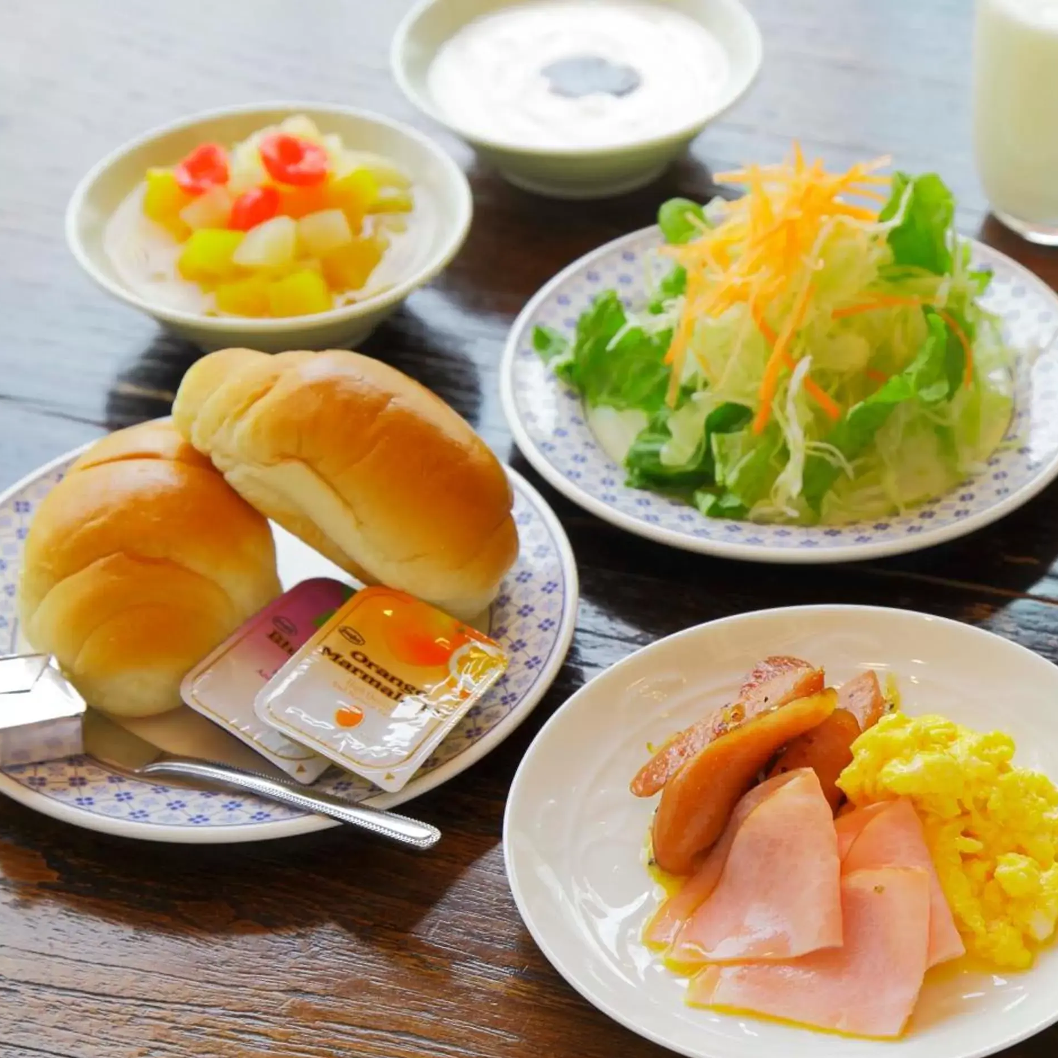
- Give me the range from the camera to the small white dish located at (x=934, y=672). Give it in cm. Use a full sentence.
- The small white dish located at (x=934, y=672) appears at a camera distance of 60.6 cm.
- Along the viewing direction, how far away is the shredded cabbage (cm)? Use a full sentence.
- Measured from the camera, the shredded cabbage is 67.9 cm away.
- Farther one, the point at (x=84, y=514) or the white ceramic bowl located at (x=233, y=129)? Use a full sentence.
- As for the point at (x=84, y=514) and the white ceramic bowl located at (x=233, y=129), the farther away is the white ceramic bowl located at (x=233, y=129).
